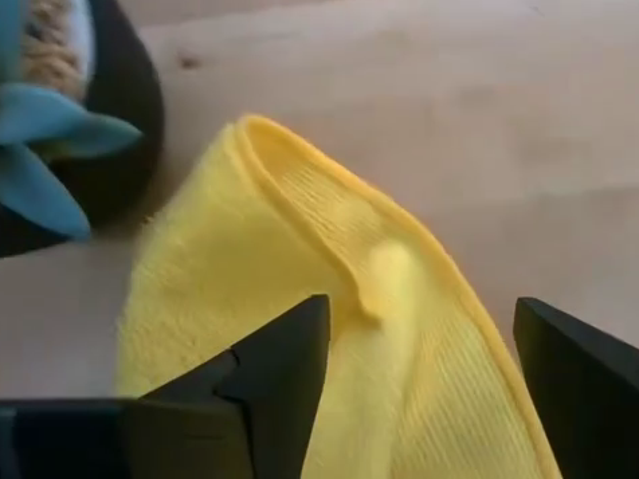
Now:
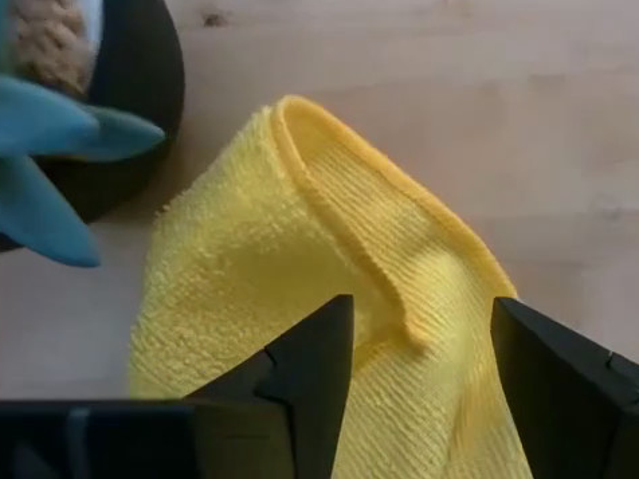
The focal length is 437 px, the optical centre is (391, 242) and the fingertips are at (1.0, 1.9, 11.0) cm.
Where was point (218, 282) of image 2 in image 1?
[196, 275]
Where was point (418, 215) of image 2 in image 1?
[370, 211]
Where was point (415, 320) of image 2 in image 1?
[370, 297]
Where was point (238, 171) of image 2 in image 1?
[208, 175]
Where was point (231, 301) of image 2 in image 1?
[208, 292]
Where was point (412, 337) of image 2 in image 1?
[367, 312]
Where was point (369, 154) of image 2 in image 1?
[322, 161]
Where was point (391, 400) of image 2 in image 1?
[350, 370]
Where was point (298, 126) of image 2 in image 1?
[258, 139]
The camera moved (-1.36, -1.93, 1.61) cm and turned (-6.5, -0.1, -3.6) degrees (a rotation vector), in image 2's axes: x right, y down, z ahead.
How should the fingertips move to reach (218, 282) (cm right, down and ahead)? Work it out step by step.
In image 1: (196, 275)
Lens distortion: small
With the camera's turn undone = (196, 275) rotated by (6.5, 0.1, 3.6) degrees = (197, 213)
Disparity in y = 213 - 282 = -69 px
Pixels from centre = 213 - 242 = -29 px
Depth = (focal length * move down - pixels from centre * move ahead) / disparity = (437 * (-1.93) - (-29) * 1.61) / (-69) = (-843.41 - (-46.69)) / (-69) = -796.72 / (-69) = 11.5 cm
Right of the camera = (x - centre x) * depth / focal length = (218 - 391) * 11.5 / 437 = -4.6 cm
Down from the camera = (y - centre y) * depth / focal length = (282 - 242) * 11.5 / 437 = 1.1 cm
Offset = (right, down, depth) - fingertips = (-4.6, 1.1, 11.5) - (1.0, 1.9, 11.0) = (-5.6, -0.8, 0.5) cm
Between the fingers? no
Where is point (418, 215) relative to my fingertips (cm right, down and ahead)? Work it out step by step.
In image 1: (370, 211)
Lens distortion: small
With the camera's turn undone = (370, 211) rotated by (6.5, 0.1, 3.6) degrees = (374, 159)
Disparity in y = 159 - 215 = -56 px
Pixels from centre = 159 - 242 = -83 px
Depth = (focal length * move down - pixels from centre * move ahead) / disparity = (437 * (-1.93) - (-83) * 1.61) / (-56) = (-843.41 - (-133.63)) / (-56) = -709.78 / (-56) = 12.7 cm
Right of the camera = (x - centre x) * depth / focal length = (418 - 391) * 12.7 / 437 = 0.8 cm
Down from the camera = (y - centre y) * depth / focal length = (215 - 242) * 12.7 / 437 = -0.8 cm
Offset = (right, down, depth) - fingertips = (0.8, -0.8, 12.7) - (1.0, 1.9, 11.0) = (-0.2, -2.7, 1.7) cm
Between the fingers? no
